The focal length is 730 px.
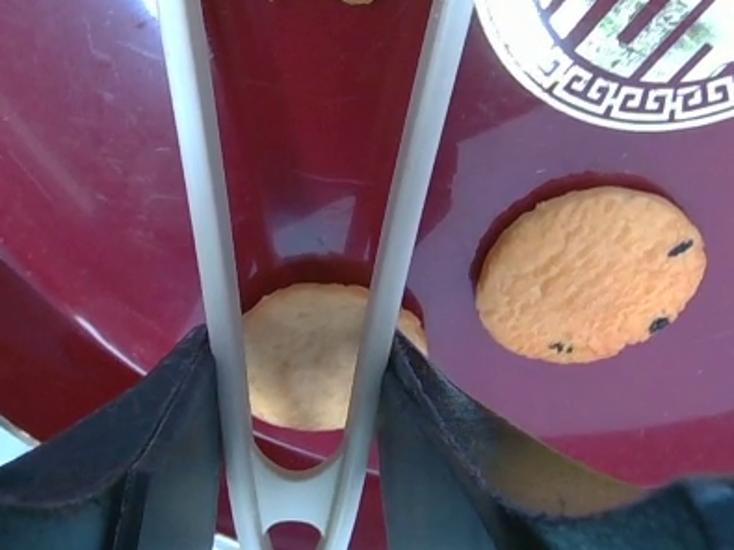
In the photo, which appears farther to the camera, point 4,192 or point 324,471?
point 324,471

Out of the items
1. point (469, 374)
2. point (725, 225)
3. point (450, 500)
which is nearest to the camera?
point (450, 500)

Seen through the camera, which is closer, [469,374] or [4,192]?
[4,192]

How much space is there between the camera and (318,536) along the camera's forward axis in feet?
0.525

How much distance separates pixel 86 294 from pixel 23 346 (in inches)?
0.65

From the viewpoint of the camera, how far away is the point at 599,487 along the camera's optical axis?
0.226 ft

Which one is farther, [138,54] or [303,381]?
[303,381]

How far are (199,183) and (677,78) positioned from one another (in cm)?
8.2

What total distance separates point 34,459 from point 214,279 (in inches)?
1.95

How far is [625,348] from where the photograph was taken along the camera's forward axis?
16.6 cm

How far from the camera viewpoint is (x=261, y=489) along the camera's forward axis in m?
0.150

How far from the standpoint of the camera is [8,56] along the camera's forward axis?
11.9cm

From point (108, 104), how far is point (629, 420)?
0.138 metres

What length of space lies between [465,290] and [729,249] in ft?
0.171

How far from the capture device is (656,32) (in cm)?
12.1

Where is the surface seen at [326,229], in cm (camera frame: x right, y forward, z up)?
(-0.8, 14.4, 0.9)

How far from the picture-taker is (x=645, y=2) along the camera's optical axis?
118mm

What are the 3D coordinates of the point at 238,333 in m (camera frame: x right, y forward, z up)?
(-0.022, 0.125, -0.010)

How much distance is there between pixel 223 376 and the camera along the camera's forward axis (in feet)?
0.368

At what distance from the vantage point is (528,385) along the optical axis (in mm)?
172

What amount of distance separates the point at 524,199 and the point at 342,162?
35mm

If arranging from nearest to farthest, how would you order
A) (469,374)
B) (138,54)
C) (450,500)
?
(450,500) < (138,54) < (469,374)

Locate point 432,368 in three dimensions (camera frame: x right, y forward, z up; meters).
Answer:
(0.010, 0.120, -0.015)
